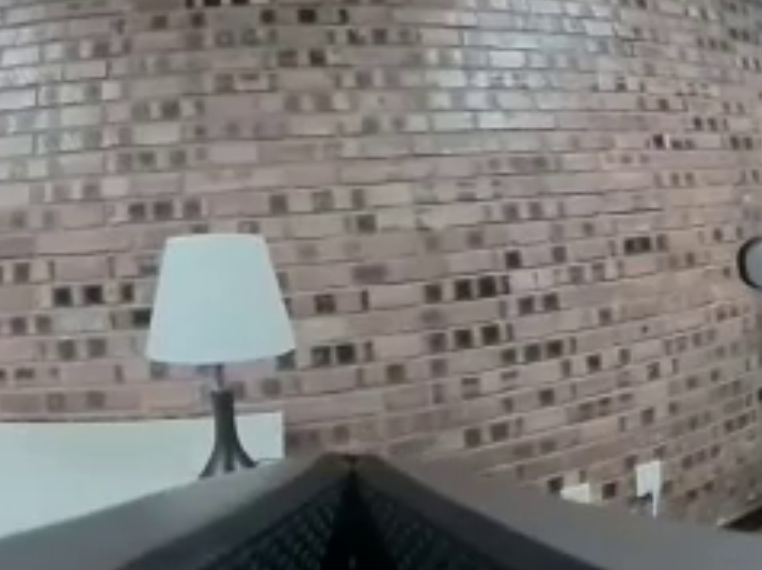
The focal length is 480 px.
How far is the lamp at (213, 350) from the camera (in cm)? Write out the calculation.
Physical size ≈ 16.7 cm
Endpoints: (168, 364), (288, 330)
Size in pixels = sqrt((288 - 168)^2 + (364 - 330)^2) = 125 px
Depth = focal length * physical size / size in pixels = 480 * 16.7 / 125 = 64.1 cm
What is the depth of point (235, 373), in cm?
104.2
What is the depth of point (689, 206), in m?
1.29
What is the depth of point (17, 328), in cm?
97.9
